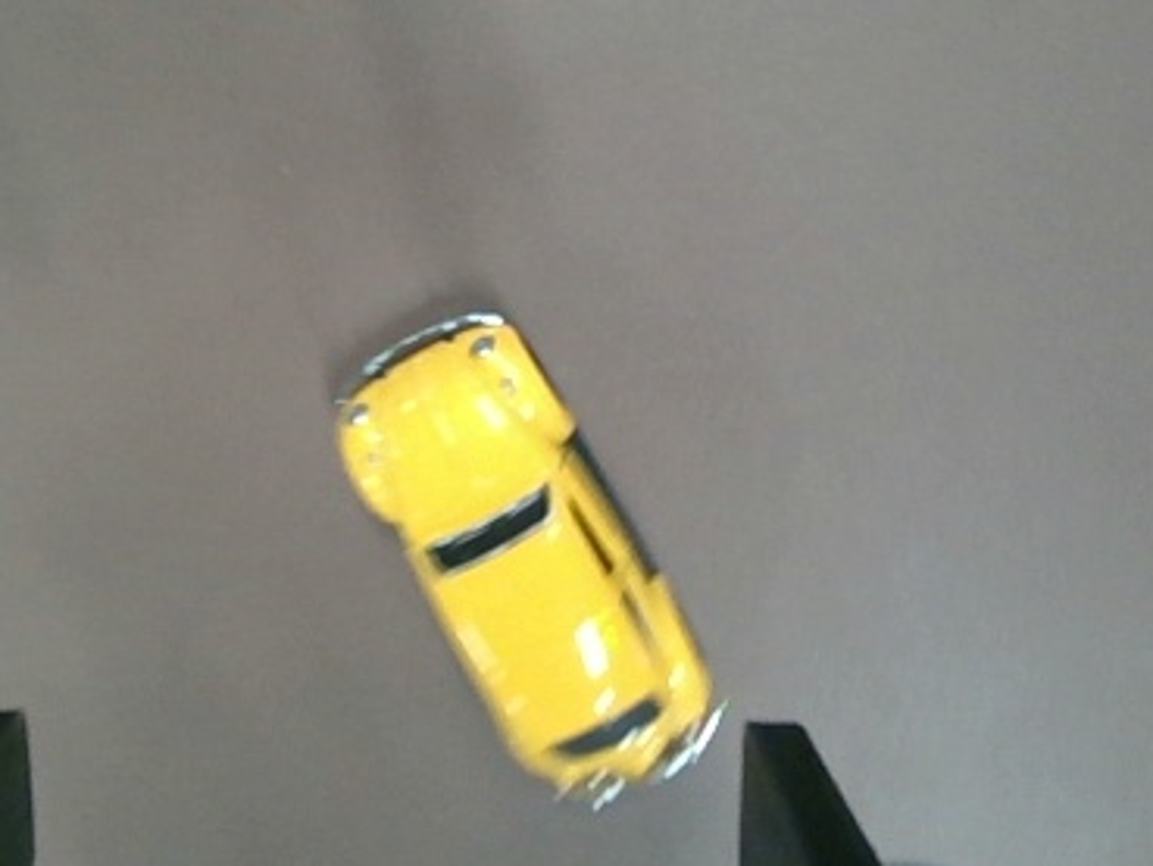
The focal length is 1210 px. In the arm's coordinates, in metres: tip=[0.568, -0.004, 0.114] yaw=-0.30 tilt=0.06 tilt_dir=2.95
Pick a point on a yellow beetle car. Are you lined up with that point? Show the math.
Yellow beetle car: at (464, 454)
Going straight down, the gripper lands at: (446, 542)
Error right in the picture ~ 0.004 m
Error up in the picture ~ 0.018 m
Picture right, in the arm's axes = (cos(yaw), sin(yaw)) = (cos(-0.30), sin(-0.30)) = (0.955, -0.296)
Picture up, in the arm's axes = (-sin(yaw), cos(yaw)) = (0.296, 0.955)
Move = error right * picture right + error up * picture up = 0.004 * (0.955, -0.296) + 0.018 * (0.296, 0.955) = (0.009, 0.016) m
Target = tip + move = (0.568, -0.004) + (0.009, 0.016) = (0.577, 0.012) m
Length of the move = sqrt(0.009**2 + 0.016**2) = 0.018 m
Lined up (within 0.02 m)? 0.018 < 0.02, so yes
